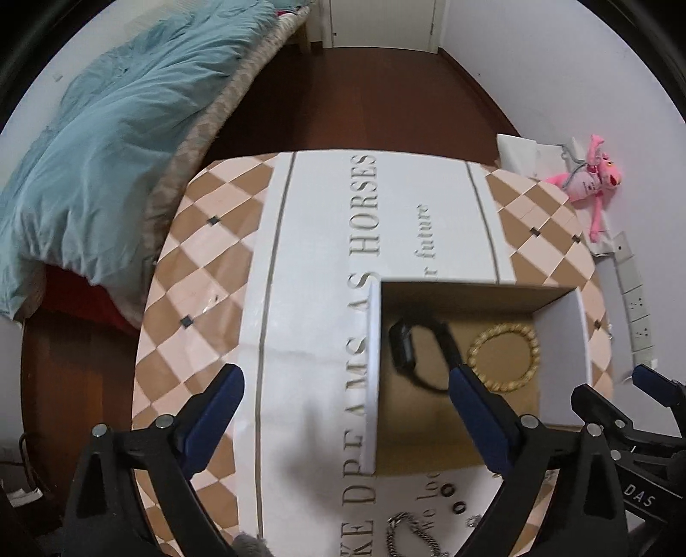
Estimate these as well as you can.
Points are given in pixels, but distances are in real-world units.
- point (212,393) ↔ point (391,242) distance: 213 mm
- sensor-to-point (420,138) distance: 956 mm
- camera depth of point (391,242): 254 mm
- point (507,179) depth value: 289 mm
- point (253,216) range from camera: 270 mm
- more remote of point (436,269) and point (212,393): point (436,269)
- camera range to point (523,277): 238 mm
